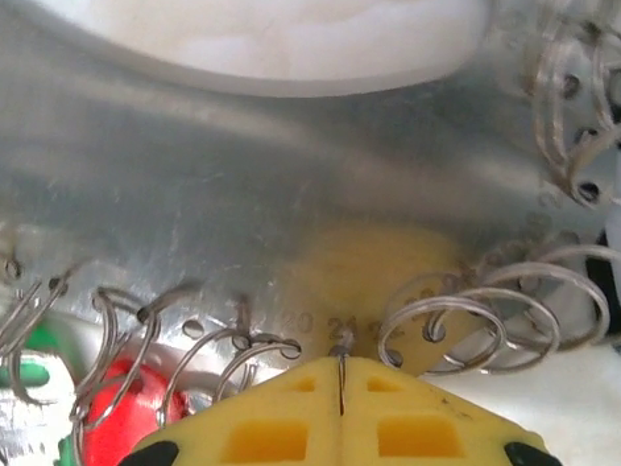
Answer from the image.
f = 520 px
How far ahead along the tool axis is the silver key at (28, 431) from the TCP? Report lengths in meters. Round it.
0.01 m.
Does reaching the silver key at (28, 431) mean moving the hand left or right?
Left.
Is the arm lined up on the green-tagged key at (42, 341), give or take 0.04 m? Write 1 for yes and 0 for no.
0
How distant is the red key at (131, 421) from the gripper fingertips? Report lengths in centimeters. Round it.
5 cm.
